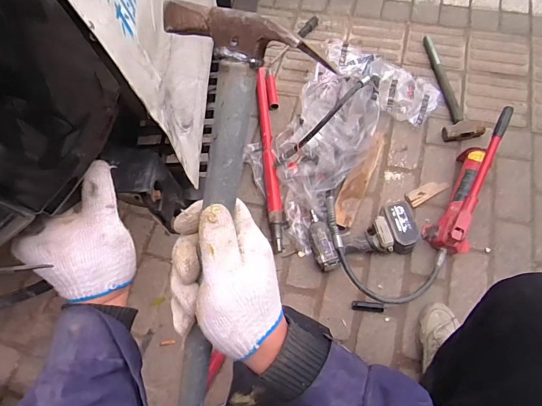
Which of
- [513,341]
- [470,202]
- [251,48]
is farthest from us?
[470,202]

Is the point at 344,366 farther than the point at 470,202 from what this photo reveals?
No

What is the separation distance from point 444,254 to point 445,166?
0.933 feet

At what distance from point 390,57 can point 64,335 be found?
119.7cm

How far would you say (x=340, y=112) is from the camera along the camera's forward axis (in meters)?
0.992

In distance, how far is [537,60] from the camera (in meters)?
1.111

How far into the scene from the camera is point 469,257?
0.881 m

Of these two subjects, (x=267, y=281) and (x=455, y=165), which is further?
(x=455, y=165)

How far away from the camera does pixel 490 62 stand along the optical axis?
1.140 meters

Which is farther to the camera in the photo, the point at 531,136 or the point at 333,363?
the point at 531,136

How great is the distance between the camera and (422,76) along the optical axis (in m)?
1.126

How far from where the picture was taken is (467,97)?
1.053 meters

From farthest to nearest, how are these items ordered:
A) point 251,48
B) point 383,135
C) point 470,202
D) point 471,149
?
point 383,135, point 471,149, point 470,202, point 251,48

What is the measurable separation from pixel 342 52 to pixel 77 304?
1028mm

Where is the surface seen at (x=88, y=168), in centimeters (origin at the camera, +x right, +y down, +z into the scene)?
(-16.7, -3.2, 35.2)

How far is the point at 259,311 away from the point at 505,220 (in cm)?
87.5

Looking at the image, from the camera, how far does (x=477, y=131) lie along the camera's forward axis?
0.983m

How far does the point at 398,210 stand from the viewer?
88.1cm

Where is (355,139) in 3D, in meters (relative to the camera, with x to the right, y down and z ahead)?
(0.225, -0.167, 0.945)

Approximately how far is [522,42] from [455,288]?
2.880ft

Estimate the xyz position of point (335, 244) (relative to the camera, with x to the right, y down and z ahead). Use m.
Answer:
(0.160, 0.102, 0.884)

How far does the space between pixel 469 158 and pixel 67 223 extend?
0.920 metres

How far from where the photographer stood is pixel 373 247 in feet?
2.893
